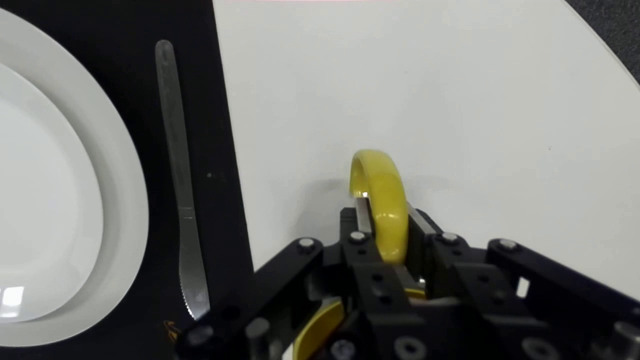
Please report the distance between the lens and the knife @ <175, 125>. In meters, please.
It's 0.236m away.
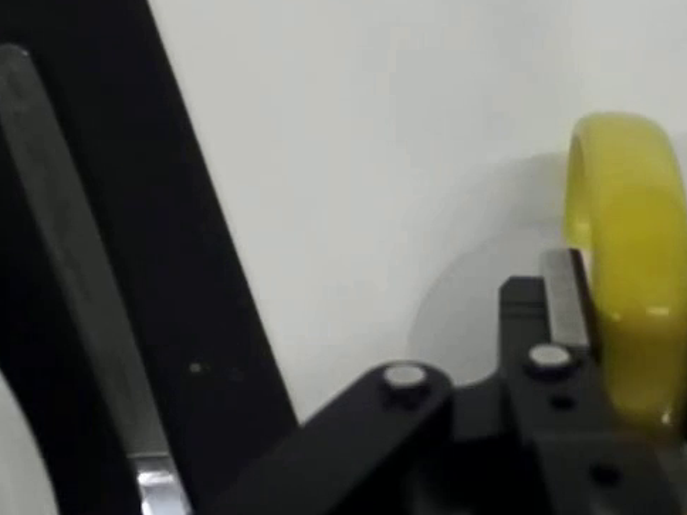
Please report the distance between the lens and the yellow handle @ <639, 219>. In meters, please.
It's 0.152m away.
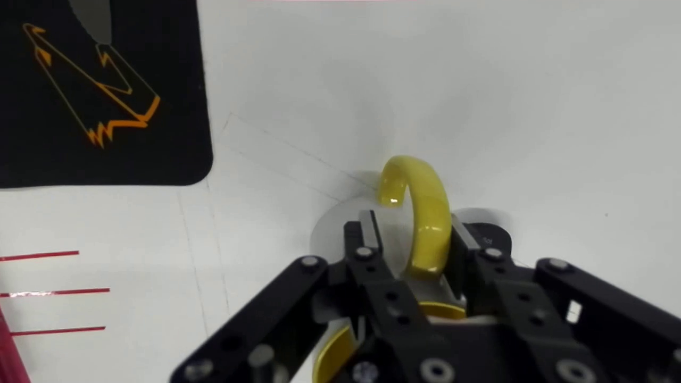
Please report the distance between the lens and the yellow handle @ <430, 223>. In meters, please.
It's 0.146m away.
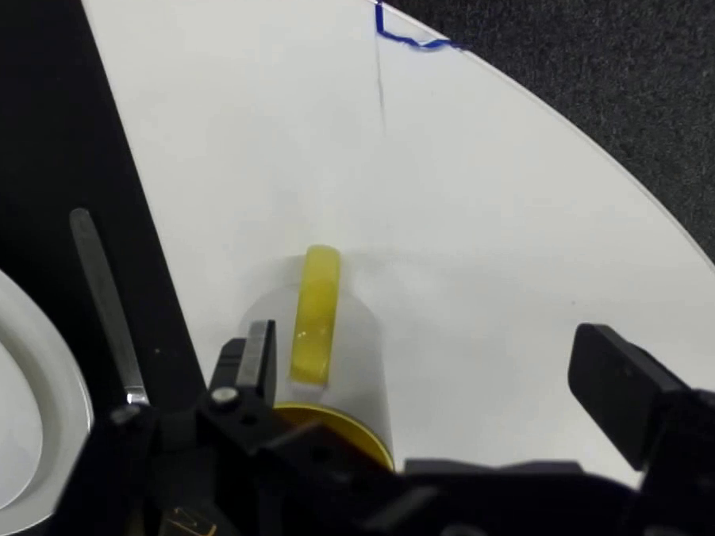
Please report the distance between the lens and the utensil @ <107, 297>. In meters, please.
It's 0.289m away.
